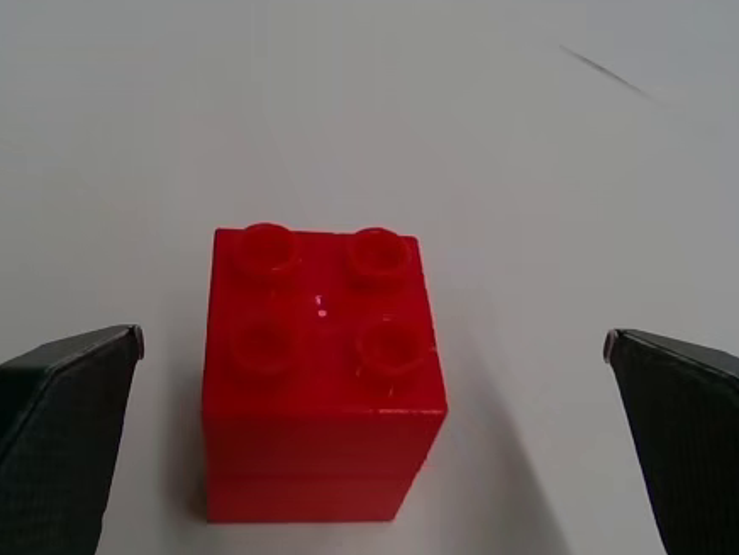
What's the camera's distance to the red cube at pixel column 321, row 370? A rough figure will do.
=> 90mm.
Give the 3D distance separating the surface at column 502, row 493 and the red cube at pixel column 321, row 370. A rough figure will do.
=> 50mm.
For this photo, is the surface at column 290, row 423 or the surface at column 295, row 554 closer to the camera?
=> The surface at column 290, row 423.
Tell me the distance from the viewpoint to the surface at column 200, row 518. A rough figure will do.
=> 110mm.
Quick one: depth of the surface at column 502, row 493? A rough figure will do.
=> 120mm.
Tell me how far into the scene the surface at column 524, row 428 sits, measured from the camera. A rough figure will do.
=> 129mm.
